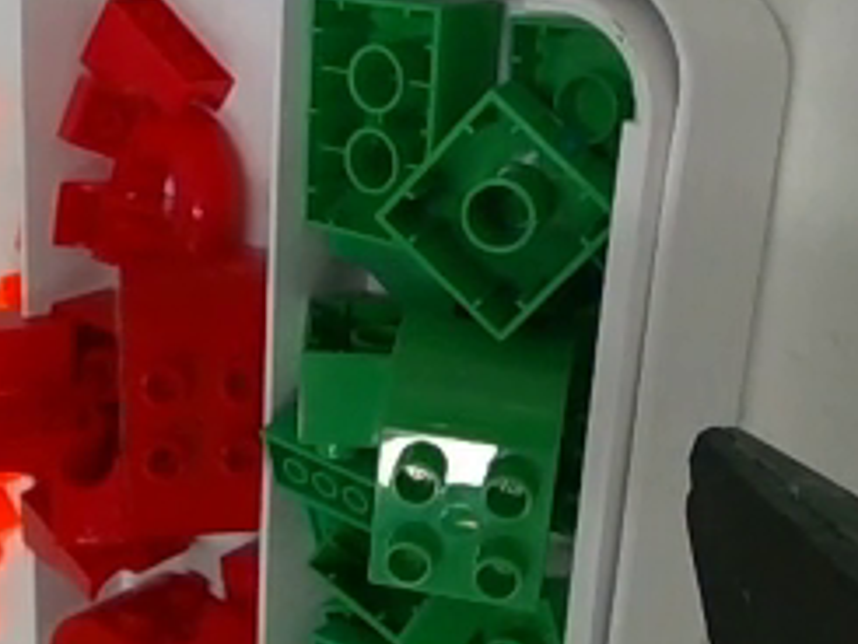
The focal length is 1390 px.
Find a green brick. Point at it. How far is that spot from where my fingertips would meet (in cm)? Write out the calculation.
Where the fingertips would meet: pixel (287, 465), depth ≈ 14.9 cm
Green brick: pixel (506, 215), depth ≈ 24.5 cm
Forward = object depth - fingertip depth = 24.5 - 14.9 = 9.6 cm
Right of the fingertips ≈ 3.5 cm
Down from the fingertips ≈ -3.2 cm
Distance = √(forward² + right² + down²) = √(9.6² + 3.5² + (-3.2)²) = 10.7 cm
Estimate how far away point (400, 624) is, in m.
0.28
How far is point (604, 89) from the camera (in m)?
0.24
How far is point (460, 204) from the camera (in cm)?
24.9
